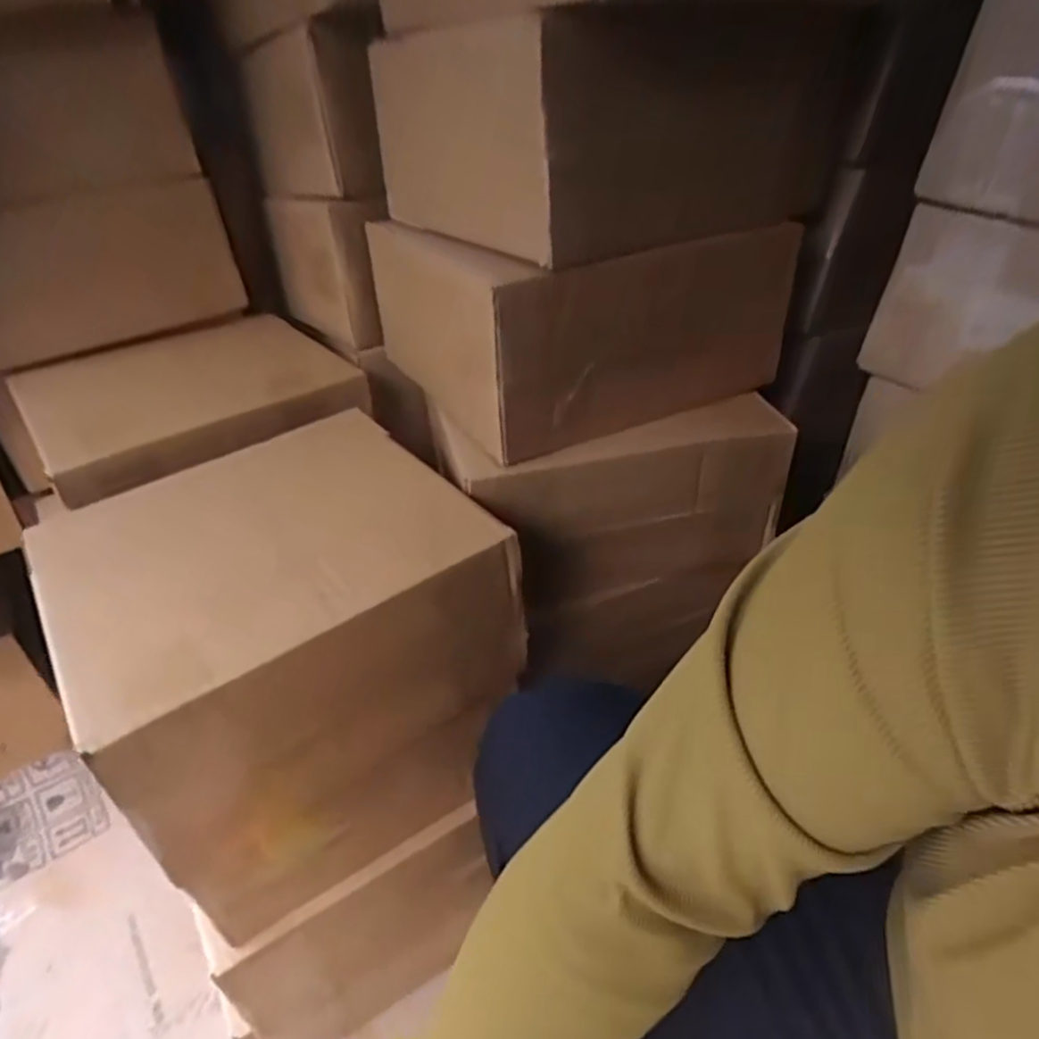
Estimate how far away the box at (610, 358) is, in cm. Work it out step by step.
Edges: (384, 342), (780, 344)
True span ≈ 33.6 cm
Apparent span = √((780 - 384)² + (344 - 342)²) = 396 px
Focal length ≈ 700 px
Distance = focal length × true span / apparent span = 700 × 33.6 / 396 = 59.4 cm
